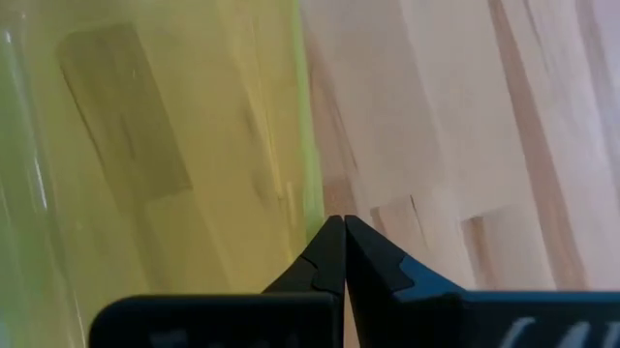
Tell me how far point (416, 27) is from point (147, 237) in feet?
0.595

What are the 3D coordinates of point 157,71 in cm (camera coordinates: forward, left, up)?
(16.1, 8.2, 5.4)

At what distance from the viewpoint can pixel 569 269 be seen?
7.02 inches

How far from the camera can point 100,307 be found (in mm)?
174

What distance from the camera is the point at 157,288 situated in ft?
0.559

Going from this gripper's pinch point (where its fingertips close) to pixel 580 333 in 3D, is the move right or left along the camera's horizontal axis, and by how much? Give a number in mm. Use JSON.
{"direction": "right", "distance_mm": 20}

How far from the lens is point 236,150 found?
0.544ft

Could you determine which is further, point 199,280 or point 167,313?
point 199,280

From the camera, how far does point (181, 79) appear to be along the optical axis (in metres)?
0.161

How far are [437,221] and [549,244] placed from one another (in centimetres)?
6.6

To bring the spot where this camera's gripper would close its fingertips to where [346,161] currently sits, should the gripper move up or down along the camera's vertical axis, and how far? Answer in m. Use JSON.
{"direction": "up", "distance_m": 0.025}

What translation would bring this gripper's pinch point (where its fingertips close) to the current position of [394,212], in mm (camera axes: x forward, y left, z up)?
(65, -33, -2)

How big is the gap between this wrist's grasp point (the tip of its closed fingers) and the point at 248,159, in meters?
0.078

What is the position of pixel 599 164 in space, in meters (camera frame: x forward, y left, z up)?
(0.171, -0.156, 0.006)

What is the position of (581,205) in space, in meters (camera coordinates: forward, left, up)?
(0.174, -0.149, -0.017)

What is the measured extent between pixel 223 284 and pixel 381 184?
10.2cm

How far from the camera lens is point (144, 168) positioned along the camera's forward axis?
0.166 meters

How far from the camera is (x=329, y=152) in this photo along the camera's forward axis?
0.170m

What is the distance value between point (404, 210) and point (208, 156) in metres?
0.110

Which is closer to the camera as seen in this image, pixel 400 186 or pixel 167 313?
pixel 167 313

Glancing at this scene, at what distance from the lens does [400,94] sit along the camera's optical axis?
0.167 meters

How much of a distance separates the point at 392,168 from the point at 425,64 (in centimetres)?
5.8

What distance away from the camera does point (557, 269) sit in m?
0.178

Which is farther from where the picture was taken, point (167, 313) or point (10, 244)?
point (10, 244)
